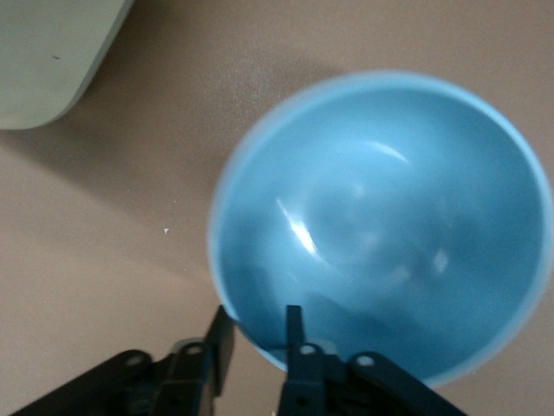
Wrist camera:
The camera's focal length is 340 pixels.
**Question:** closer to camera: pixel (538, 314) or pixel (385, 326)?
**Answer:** Pixel (385, 326).

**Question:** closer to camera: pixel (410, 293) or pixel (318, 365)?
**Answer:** Pixel (318, 365).

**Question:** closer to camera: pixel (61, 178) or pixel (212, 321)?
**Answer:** Pixel (212, 321).

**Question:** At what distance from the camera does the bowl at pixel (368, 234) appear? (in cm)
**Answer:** 17.2 centimetres.

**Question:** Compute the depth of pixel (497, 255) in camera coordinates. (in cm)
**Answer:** 15.0 centimetres.

